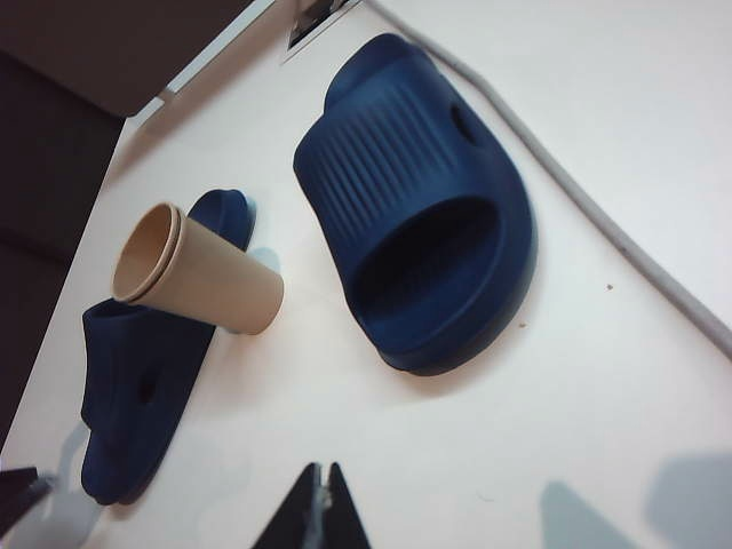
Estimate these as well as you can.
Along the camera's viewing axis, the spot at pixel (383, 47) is 38.8 cm out.
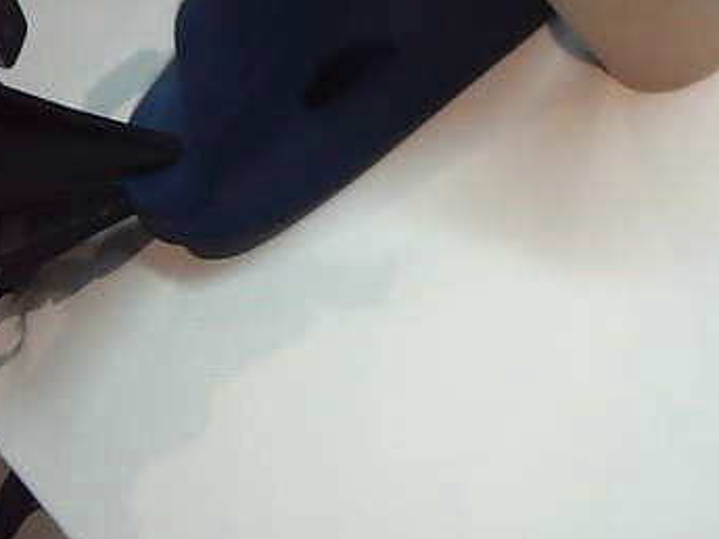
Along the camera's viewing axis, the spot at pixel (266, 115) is 32.7 cm out.
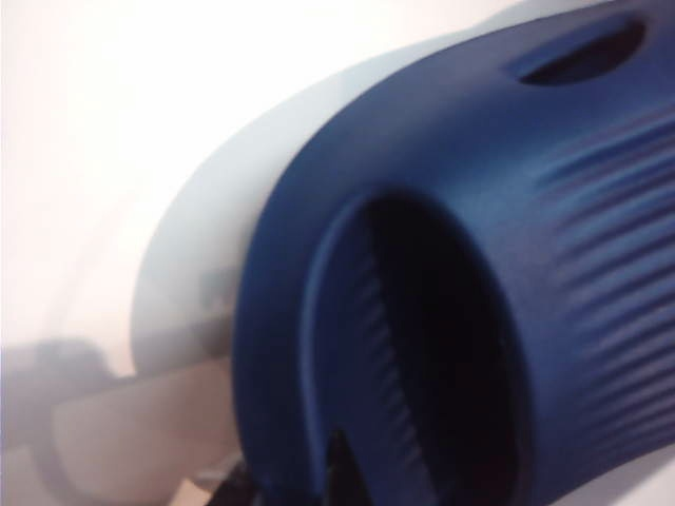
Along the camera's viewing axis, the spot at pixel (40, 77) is 10.5 cm out.
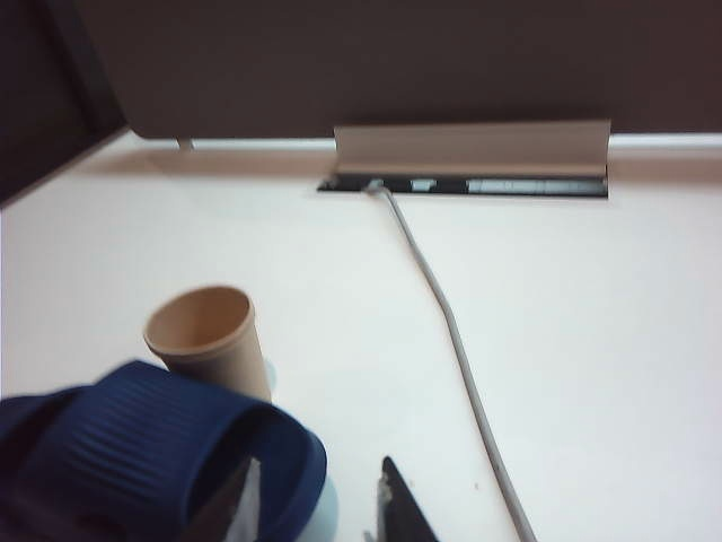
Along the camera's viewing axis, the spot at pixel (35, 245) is 71.3 cm out.
